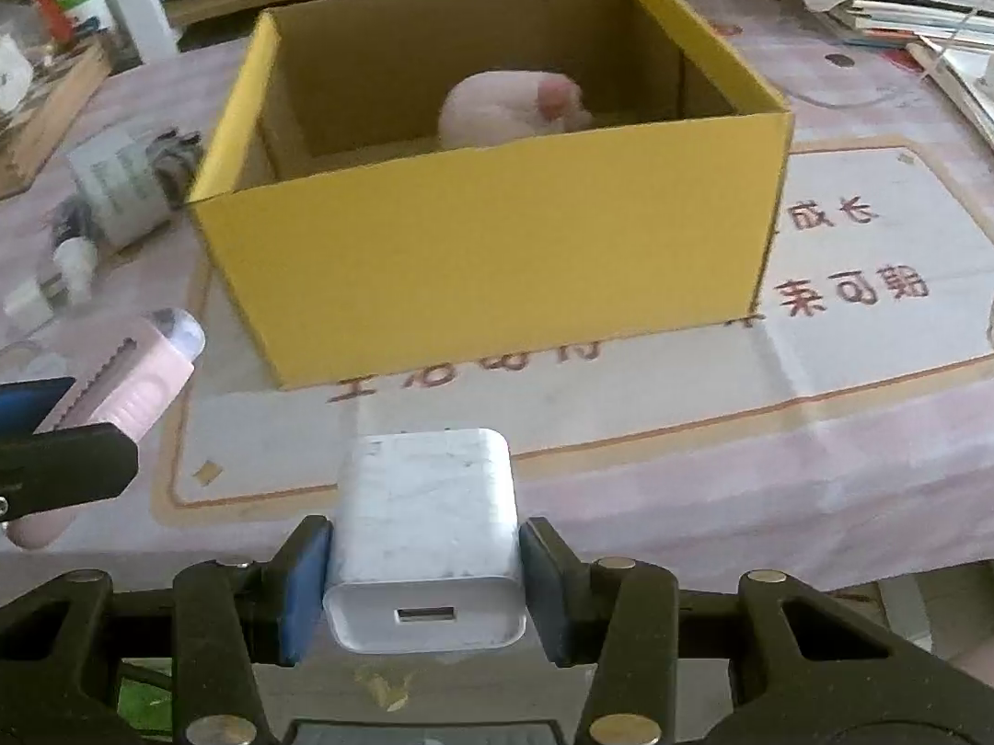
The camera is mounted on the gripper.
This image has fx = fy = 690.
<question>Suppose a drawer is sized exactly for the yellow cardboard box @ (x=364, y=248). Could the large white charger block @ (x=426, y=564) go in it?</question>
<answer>Yes.</answer>
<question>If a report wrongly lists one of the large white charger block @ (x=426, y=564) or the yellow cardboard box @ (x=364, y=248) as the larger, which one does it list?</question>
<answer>The large white charger block.</answer>
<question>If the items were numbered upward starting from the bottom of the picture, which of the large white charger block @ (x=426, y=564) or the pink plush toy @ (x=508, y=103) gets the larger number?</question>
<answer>The pink plush toy.</answer>
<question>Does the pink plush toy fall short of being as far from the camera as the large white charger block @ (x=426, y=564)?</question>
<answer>No.</answer>
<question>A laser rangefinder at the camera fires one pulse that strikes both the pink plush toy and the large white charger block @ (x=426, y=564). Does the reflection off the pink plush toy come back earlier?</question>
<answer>No.</answer>
